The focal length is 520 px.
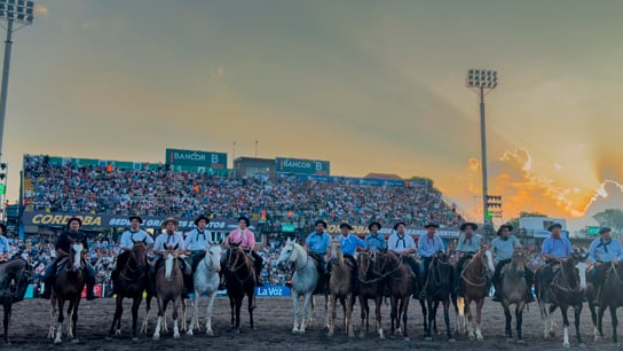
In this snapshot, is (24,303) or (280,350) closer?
(280,350)

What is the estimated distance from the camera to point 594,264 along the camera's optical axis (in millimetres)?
15020

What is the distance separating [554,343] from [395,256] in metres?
4.90

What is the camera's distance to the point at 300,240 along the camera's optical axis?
51.7m

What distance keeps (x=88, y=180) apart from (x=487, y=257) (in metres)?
43.2

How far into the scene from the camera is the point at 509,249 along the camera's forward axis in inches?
590

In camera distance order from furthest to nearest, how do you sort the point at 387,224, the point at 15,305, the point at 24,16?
the point at 387,224, the point at 24,16, the point at 15,305

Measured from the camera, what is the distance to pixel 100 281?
31489mm

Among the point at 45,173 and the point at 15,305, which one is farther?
the point at 45,173

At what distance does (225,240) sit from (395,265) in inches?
214

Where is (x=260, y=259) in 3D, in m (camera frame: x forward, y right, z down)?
(16.09, -1.59, 2.64)

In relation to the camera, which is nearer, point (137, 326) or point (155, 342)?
point (155, 342)

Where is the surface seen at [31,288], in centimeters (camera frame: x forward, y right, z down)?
(2839, -1553, 628)

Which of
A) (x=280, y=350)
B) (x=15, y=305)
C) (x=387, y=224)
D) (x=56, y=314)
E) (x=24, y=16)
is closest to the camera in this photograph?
(x=280, y=350)

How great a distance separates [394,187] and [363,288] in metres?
50.6

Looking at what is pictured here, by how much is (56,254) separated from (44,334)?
2.78 metres

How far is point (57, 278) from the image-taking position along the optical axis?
12.8m

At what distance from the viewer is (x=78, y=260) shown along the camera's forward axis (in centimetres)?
1261

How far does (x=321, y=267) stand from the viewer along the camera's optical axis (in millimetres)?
15924

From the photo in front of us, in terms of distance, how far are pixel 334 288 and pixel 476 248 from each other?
4.38 meters

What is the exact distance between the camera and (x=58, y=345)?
1244 centimetres

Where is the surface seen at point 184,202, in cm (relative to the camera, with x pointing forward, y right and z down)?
(4936, -1211, 262)

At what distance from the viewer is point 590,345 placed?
13785 mm
